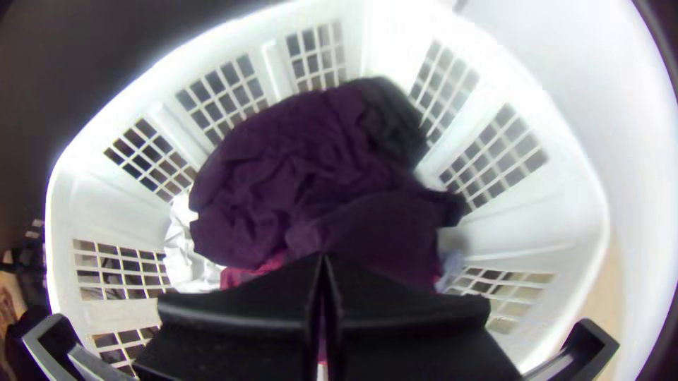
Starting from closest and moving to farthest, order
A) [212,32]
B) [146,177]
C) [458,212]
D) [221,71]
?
[212,32], [221,71], [146,177], [458,212]

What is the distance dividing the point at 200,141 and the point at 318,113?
17.4 cm

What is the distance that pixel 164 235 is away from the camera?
354 mm

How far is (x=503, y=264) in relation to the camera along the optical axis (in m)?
0.228

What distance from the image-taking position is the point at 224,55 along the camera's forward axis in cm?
23.1

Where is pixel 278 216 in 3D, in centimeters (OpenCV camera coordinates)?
(-5.4, 2.7, 30.1)

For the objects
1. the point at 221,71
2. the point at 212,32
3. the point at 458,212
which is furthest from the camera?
the point at 458,212

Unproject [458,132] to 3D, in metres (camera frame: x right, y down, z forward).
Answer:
(0.189, -0.087, 0.291)

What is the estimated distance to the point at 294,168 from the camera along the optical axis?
322 mm

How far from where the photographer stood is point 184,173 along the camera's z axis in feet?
1.107

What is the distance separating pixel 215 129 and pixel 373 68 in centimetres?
25.6

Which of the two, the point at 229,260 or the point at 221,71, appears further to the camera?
the point at 229,260

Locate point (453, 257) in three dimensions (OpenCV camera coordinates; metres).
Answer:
(0.167, 0.079, 0.271)

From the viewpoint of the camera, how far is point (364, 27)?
0.914ft

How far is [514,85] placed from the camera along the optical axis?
0.581 feet

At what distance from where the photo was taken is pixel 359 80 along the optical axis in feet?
1.122

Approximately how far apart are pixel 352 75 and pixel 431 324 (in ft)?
1.242

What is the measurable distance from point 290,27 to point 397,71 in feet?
0.569

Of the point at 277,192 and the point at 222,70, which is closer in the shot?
the point at 222,70

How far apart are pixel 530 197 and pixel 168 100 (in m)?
0.442

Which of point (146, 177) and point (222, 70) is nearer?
point (222, 70)

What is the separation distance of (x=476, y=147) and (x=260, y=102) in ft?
0.994

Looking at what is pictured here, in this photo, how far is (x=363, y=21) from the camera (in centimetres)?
27.0
